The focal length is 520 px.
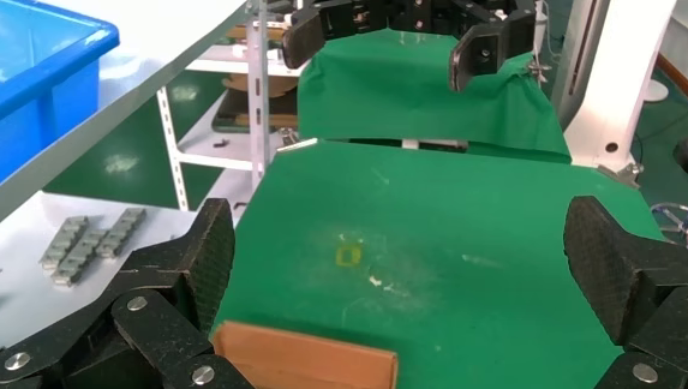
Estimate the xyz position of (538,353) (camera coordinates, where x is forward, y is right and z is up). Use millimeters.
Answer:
(558, 209, -171)

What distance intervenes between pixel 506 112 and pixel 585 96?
694 mm

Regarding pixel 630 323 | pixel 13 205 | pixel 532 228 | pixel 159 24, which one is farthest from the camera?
pixel 532 228

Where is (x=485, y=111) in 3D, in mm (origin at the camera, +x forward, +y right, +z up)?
(1388, 382, 225)

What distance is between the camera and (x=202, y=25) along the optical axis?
56.0cm

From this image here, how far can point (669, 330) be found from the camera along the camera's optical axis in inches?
3.73

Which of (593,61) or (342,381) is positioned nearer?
(342,381)

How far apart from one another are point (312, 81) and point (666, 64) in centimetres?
331.7

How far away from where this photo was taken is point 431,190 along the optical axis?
2.663ft

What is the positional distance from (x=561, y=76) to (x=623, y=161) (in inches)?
15.76

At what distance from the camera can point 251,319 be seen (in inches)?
23.13

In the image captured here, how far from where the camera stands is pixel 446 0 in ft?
1.055

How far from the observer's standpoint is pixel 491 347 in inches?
22.17

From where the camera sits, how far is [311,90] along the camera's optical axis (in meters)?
1.402

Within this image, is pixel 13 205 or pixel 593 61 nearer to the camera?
pixel 13 205

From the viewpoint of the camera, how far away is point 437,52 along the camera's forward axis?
1.383 m

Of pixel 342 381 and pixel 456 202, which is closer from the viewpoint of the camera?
pixel 342 381

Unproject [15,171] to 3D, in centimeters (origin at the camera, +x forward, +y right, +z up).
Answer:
(32.5, -20.2, 1.5)

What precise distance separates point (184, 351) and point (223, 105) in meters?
1.961

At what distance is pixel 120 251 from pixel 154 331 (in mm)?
807

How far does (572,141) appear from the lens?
1992 millimetres

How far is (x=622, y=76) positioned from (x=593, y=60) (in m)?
0.111

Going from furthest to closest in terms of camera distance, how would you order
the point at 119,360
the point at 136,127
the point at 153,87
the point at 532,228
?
the point at 136,127
the point at 532,228
the point at 153,87
the point at 119,360
